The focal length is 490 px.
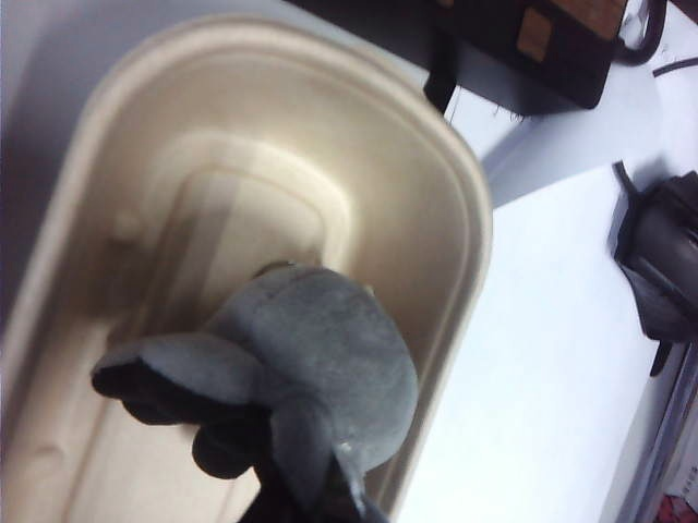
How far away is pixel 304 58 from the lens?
0.109m

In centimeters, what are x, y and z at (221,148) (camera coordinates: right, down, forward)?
(-4.0, -3.3, 14.7)

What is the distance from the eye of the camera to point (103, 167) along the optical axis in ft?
0.316

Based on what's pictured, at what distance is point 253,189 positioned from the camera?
0.512ft

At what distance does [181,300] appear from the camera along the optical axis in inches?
6.00

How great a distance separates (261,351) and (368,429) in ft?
0.100

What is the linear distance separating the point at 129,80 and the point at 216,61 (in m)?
0.018

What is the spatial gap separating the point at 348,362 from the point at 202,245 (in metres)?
0.066

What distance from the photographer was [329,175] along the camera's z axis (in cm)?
16.4

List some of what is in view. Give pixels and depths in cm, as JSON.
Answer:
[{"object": "white desk", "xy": [545, 361], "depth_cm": 25.1}, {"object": "paper lunch box", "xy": [464, 218], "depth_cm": 14.8}, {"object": "fluffy octopus", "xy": [311, 376], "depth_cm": 10.9}]

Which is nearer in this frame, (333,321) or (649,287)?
(333,321)

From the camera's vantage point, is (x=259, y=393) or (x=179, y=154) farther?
(x=179, y=154)

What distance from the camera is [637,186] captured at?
10.04 inches

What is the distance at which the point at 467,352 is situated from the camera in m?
0.221

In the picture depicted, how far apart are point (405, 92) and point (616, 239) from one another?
18.8 centimetres

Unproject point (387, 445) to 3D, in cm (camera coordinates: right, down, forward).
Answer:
(0.8, 4.5, 12.0)

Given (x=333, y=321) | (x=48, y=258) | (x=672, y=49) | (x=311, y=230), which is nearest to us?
(x=48, y=258)

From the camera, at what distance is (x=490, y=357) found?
9.03 inches
